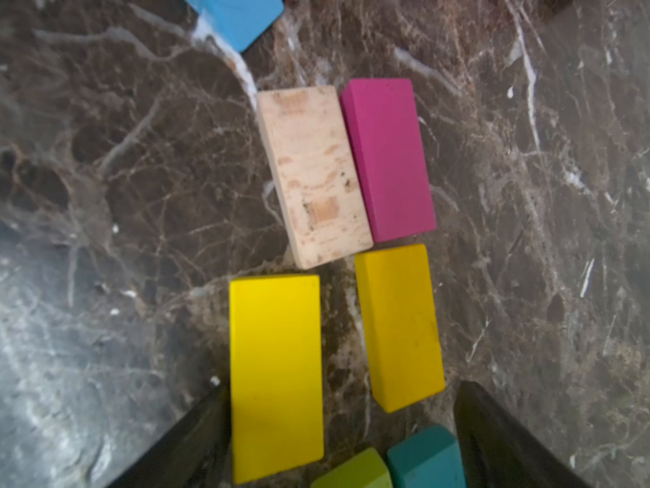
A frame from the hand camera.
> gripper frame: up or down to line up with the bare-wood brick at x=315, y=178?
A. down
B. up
B. up
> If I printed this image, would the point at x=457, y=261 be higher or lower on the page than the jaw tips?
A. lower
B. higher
B. higher
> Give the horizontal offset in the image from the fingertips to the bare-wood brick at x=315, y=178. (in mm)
12 mm left.
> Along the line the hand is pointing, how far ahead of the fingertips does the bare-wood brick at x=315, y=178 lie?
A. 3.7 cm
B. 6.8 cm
A. 3.7 cm
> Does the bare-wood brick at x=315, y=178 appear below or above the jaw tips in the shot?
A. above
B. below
A. above
